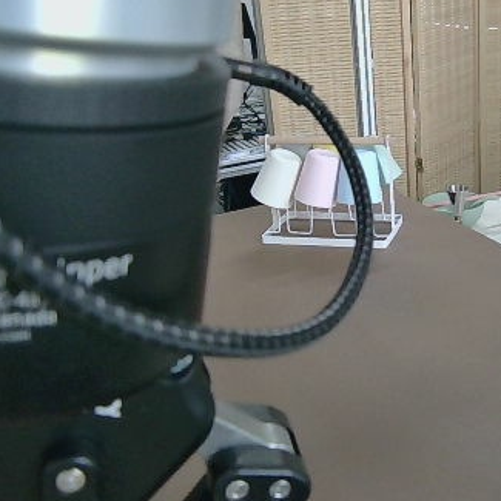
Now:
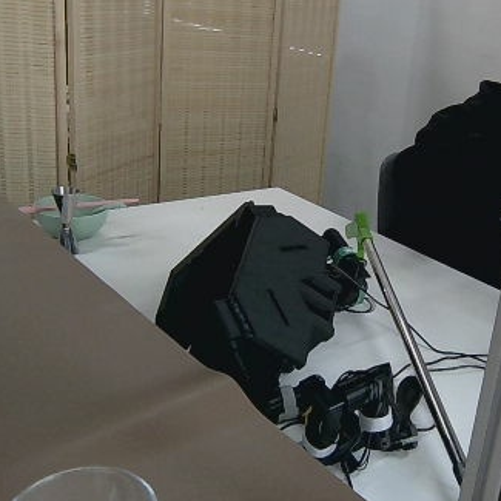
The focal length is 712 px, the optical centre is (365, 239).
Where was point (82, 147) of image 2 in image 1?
[426, 151]
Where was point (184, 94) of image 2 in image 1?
[498, 94]
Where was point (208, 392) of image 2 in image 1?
out of view
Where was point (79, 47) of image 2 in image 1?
[421, 63]
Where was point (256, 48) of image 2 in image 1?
out of view
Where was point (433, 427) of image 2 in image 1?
out of view
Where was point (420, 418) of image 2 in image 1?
out of view
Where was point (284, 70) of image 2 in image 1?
out of view
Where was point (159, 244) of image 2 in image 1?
out of view
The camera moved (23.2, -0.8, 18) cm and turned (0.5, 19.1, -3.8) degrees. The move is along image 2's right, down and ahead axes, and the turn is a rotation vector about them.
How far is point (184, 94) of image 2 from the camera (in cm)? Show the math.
Match in image 1: (498, 94)
Lens distortion: small
Without the rotation = (498, 94) rotated by (-0.5, -19.1, 3.8) degrees = (268, 103)
Disparity in x = 268 - 184 = 84 px
Pixels from centre = 268 - 365 = -97 px
Depth = (focal length × move right - pixels from centre × move ahead) / disparity = (712 × 23.2 - (-97) × 18) / 84 = (16518.4 - (-1746)) / 84 = 18264.4 / 84 = 217.4 cm
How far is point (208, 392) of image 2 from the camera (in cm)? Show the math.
Match in image 1: out of view, so can't triangulate
Depth ≈ 73.4 cm
